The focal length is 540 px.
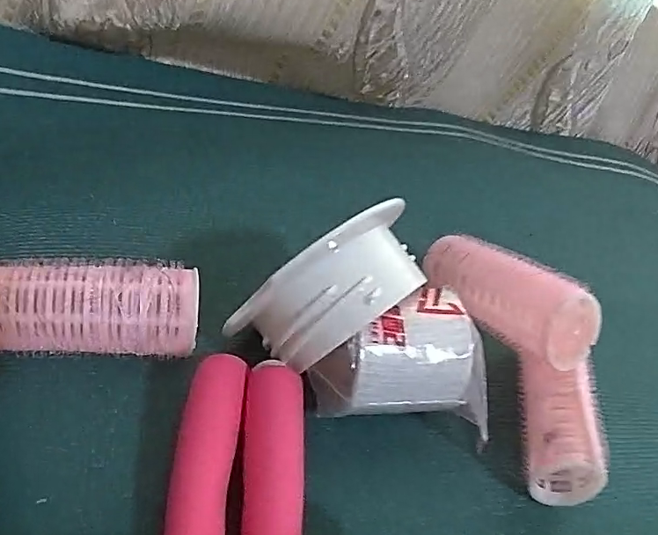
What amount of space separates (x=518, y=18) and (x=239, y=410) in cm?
32.8

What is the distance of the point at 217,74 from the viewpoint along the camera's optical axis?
0.33 m

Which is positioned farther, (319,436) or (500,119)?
(500,119)

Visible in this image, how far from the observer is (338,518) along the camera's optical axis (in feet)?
0.43

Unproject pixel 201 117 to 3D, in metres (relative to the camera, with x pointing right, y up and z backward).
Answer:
(-0.069, 0.089, -0.299)

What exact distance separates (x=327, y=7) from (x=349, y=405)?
0.24 meters

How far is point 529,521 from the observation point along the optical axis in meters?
0.15

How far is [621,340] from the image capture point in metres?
0.23

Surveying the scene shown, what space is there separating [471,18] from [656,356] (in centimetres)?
22.3

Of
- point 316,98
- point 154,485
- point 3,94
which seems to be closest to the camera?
point 154,485

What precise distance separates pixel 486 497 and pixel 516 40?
315 mm

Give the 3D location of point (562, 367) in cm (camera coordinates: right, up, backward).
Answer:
(7.5, -2.7, -16.0)

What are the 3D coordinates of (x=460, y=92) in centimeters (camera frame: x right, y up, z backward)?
(9.9, 13.1, -37.7)

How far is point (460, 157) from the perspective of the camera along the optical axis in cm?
33.5

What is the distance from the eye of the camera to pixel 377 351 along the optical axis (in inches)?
5.46

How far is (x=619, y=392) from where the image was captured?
206 mm

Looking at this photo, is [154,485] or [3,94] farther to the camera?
[3,94]

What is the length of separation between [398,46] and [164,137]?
15.2cm

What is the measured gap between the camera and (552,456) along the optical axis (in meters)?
0.14

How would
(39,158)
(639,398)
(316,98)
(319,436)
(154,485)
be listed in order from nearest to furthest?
1. (154,485)
2. (319,436)
3. (639,398)
4. (39,158)
5. (316,98)

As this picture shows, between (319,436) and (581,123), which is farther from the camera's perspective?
(581,123)

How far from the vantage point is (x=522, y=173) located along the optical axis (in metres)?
0.35
